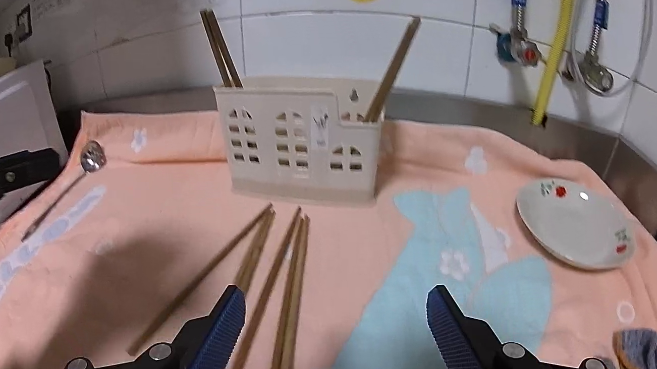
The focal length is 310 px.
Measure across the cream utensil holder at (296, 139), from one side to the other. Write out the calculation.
Actual span ≈ 15.1 cm
Edge pixels: (295, 199), (298, 77)
Apparent span = √((298 - 295)² + (199 - 77)²) = 122 px
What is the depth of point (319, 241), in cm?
32.7
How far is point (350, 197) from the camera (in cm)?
37.3
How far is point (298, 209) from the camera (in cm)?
36.6
